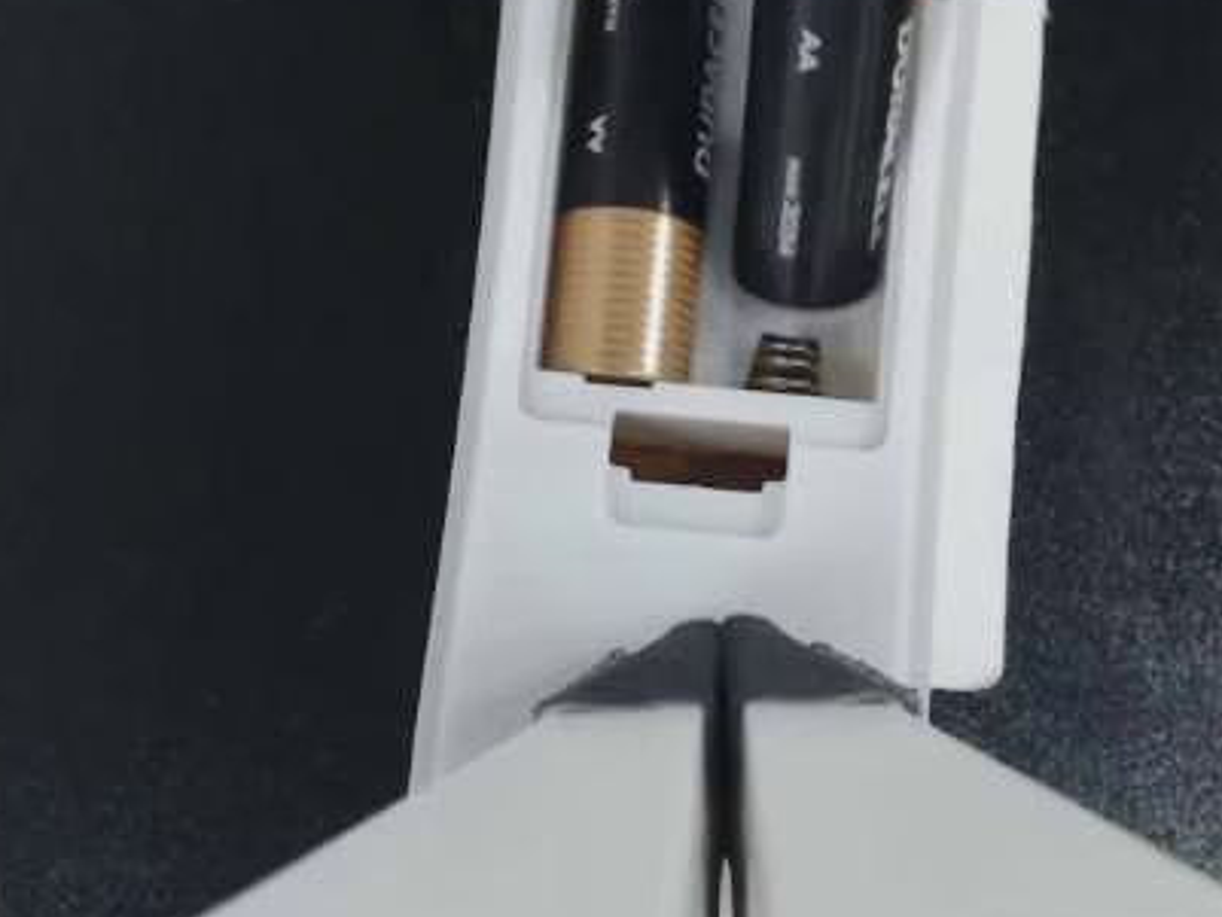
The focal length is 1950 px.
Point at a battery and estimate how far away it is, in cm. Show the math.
Pixel: (638, 141)
Edge pixels: (567, 114), (713, 128)
Span in pixels = √((713 - 567)² + (128 - 114)²) = 147 px
Actual span ≈ 1.3 cm
Depth = focal length × actual span / span in pixels = 1950 × 1.3 / 147 = 17.2 cm
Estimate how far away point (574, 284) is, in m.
0.175
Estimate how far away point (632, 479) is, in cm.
17.7
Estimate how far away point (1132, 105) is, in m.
0.193
